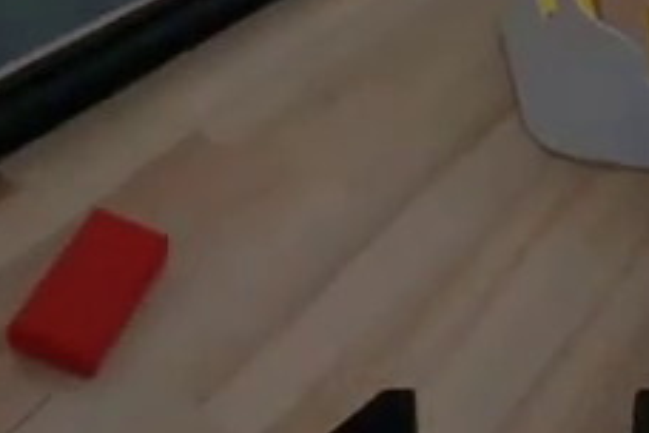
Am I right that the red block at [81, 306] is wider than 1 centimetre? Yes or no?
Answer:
yes
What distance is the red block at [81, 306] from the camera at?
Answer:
about 12.7 inches
